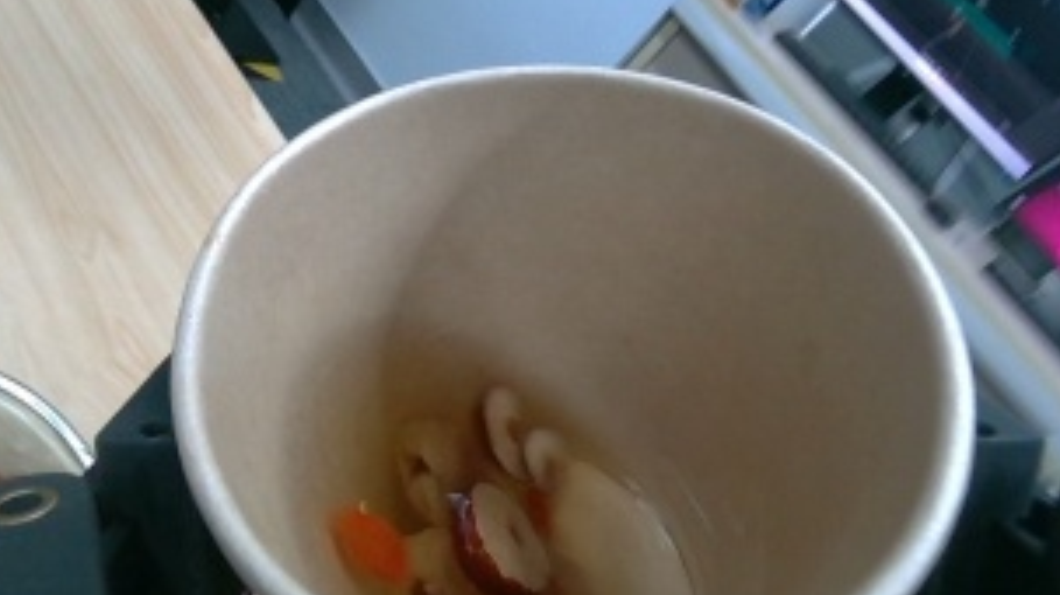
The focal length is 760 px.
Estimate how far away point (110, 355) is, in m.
0.369
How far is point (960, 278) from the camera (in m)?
1.182
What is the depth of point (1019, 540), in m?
0.067
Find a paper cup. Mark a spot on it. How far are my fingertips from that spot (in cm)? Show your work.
Where the fingertips would meet: at (523, 342), depth ~ 11.2 cm
Paper cup: at (774, 334), depth ~ 9.5 cm
Forward = object depth - fingertip depth = 9.5 - 11.2 = -1.7 cm
Right of the fingertips ~ 3.0 cm
Down from the fingertips ~ -0.2 cm
Straight-line distance = sqrt(forward**2 + right**2 + down**2) = sqrt((-1.7)**2 + 3.0**2 + (-0.2)**2) = 3.5 cm
